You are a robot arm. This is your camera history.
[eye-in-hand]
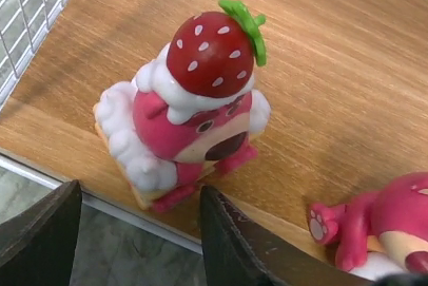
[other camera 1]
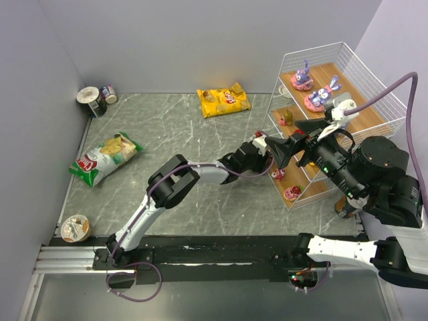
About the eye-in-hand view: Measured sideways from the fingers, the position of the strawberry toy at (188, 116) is 15 mm right.
